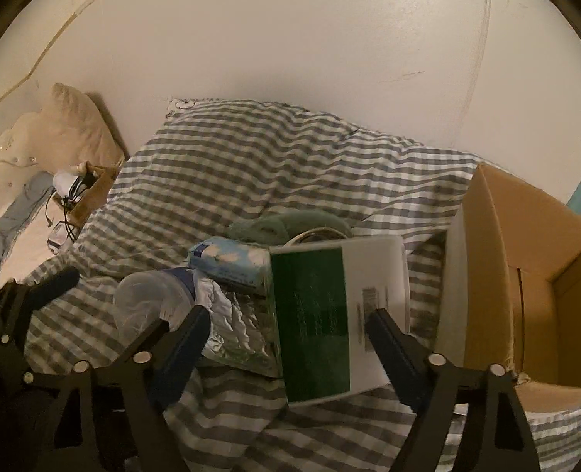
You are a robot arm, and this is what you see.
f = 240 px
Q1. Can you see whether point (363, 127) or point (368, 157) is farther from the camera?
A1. Point (363, 127).

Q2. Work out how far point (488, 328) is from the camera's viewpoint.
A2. 8cm.

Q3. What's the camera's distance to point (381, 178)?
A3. 27cm.

